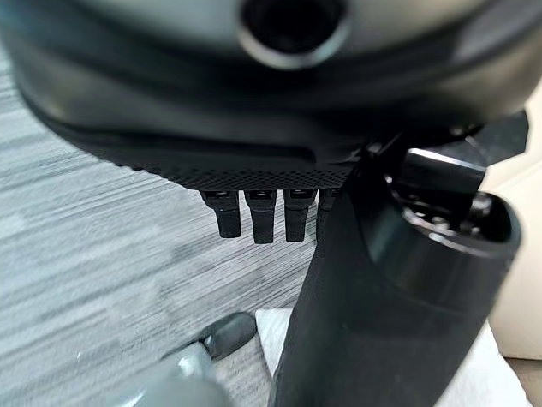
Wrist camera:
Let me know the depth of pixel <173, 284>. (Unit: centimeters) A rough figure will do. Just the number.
54
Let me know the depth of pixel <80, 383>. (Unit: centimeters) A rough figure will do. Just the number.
47
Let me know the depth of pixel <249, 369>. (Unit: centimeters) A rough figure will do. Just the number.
52
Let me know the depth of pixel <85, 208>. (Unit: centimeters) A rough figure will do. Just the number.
56
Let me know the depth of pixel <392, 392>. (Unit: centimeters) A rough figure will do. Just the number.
7
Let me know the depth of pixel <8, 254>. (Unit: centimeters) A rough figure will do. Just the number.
52
